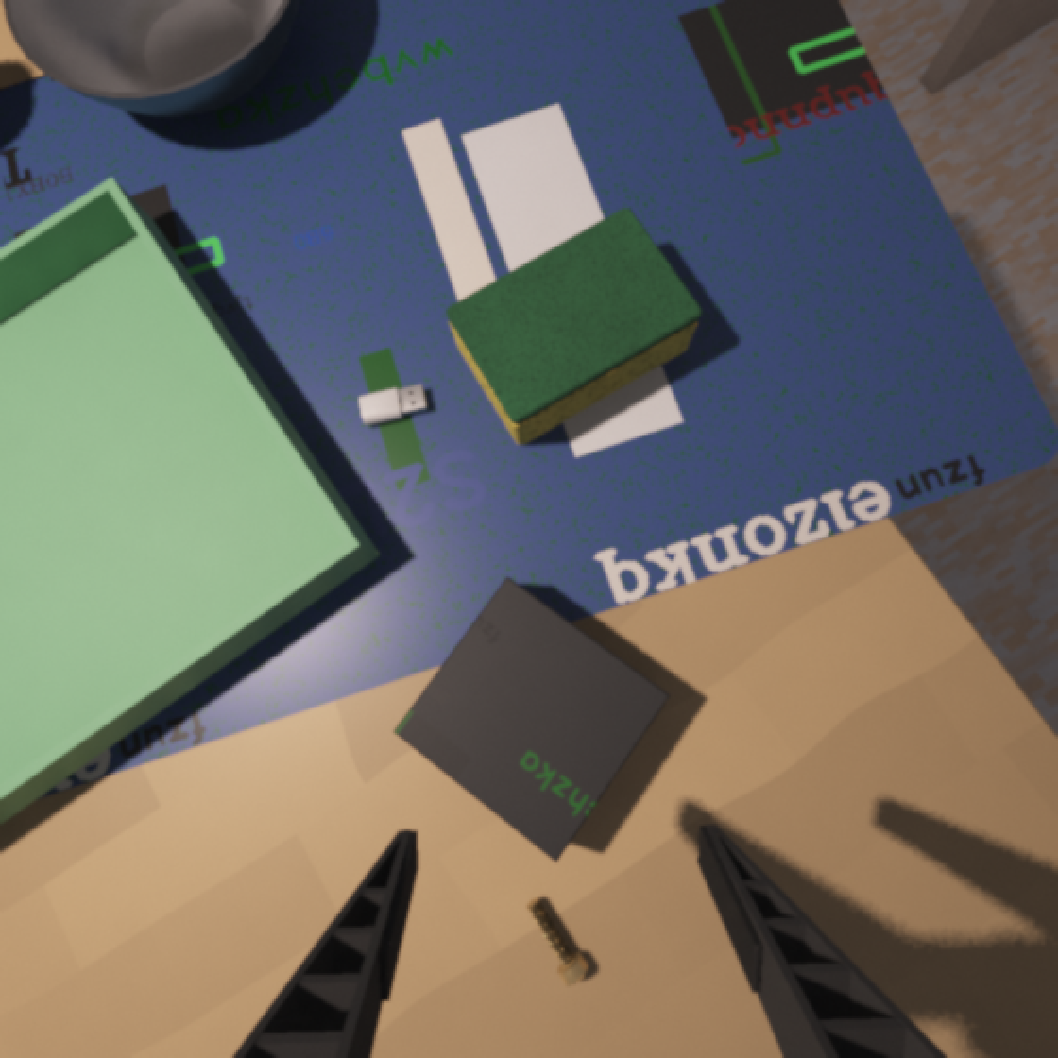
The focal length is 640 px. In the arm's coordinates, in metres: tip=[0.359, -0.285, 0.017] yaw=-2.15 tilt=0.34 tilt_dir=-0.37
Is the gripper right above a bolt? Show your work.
Bolt: at (567, 958)
Where the gripper would land: (560, 771)
Gap right in the picture ≈ 0.001 m
Gap up in the picture ≈ -0.076 m
Picture right, in the arm's axes = (cos(yaw), sin(yaw)) = (cos(-2.15), sin(-2.15)) = (-0.547, -0.837)
Picture up, in the arm's axes = (-sin(yaw), cos(yaw)) = (0.837, -0.547)
Move = gap right × picture right + gap up × picture up = 0.001 × (-0.547, -0.837) + (-0.076) × (0.837, -0.547) = (-0.064, 0.041) m
New position = tip + move = (0.359, -0.285) + (-0.064, 0.041) = (0.295, -0.244) m
Distance to move = √((-0.064)² + 0.041²) = 0.076 m
Lined up (within 0.02 m)? 0.076 ≥ 0.02, so no
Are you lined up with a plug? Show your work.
Plug: at (392, 405)
Where the gripper would land: (560, 771)
Gap right in the picture ≈ -0.076 m
Gap up in the picture ≈ 0.162 m
Picture right, in the arm's axes = (cos(yaw), sin(yaw)) = (cos(-2.15), sin(-2.15)) = (-0.547, -0.837)
Picture up, in the arm's axes = (-sin(yaw), cos(yaw)) = (0.837, -0.547)
Move = gap right × picture right + gap up × picture up = -0.076 × (-0.547, -0.837) + 0.162 × (0.837, -0.547) = (0.177, -0.025) m
New position = tip + move = (0.359, -0.285) + (0.177, -0.025) = (0.536, -0.310) m
Distance to move = √(0.177² + (-0.025)²) = 0.179 m
Lined up (within 0.02 m)? 0.179 ≥ 0.02, so no
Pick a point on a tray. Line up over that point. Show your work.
Tray: at (136, 494)
Where the gripper would land: (560, 771)
Gap right in the picture ≈ -0.201 m
Gap up in the picture ≈ 0.123 m
Picture right, in the arm's axes = (cos(yaw), sin(yaw)) = (cos(-2.15), sin(-2.15)) = (-0.547, -0.837)
Picture up, in the arm's axes = (-sin(yaw), cos(yaw)) = (0.837, -0.547)
Move = gap right × picture right + gap up × picture up = -0.201 × (-0.547, -0.837) + 0.123 × (0.837, -0.547) = (0.213, 0.101) m
New position = tip + move = (0.359, -0.285) + (0.213, 0.101) = (0.572, -0.184) m
Distance to move = √(0.213² + 0.101²) = 0.236 m
Lined up before the move (within 0.02 m)? 0.236 ≥ 0.02, so no
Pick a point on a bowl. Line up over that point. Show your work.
Bowl: at (153, 48)
Where the gripper would land: (560, 771)
Gap right in the picture ≈ -0.216 m
Gap up in the picture ≈ 0.375 m
Picture right, in the arm's axes = (cos(yaw), sin(yaw)) = (cos(-2.15), sin(-2.15)) = (-0.547, -0.837)
Picture up, in the arm's axes = (-sin(yaw), cos(yaw)) = (0.837, -0.547)
Move = gap right × picture right + gap up × picture up = -0.216 × (-0.547, -0.837) + 0.375 × (0.837, -0.547) = (0.432, -0.024) m
New position = tip + move = (0.359, -0.285) + (0.432, -0.024) = (0.791, -0.309) m
Distance to move = √(0.432² + (-0.024)²) = 0.433 m
Lined up before the move (within 0.02 m)? 0.433 ≥ 0.02, so no
